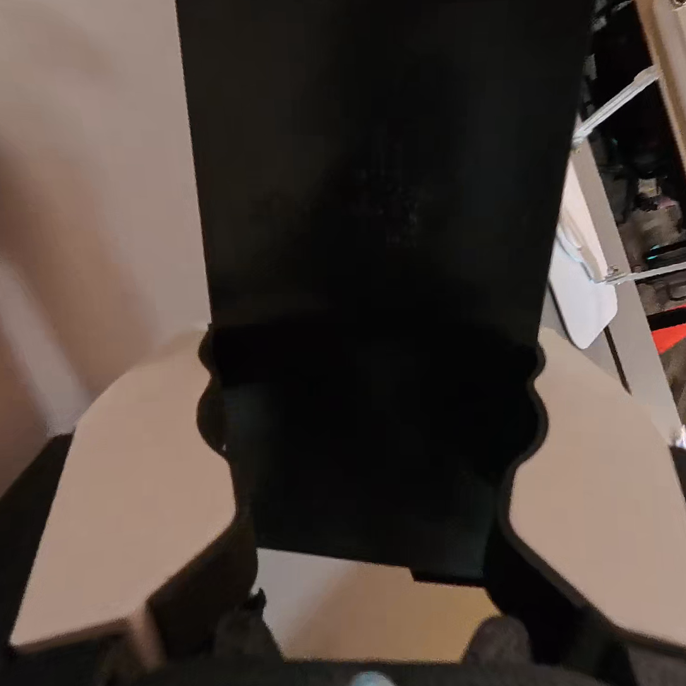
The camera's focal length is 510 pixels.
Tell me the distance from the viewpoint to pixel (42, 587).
approx. 6.6 cm
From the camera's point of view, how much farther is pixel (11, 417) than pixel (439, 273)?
approx. 4.2 cm
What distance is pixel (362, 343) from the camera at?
approx. 10.9 cm
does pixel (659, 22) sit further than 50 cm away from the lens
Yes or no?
no
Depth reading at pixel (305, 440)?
approx. 12.0 cm
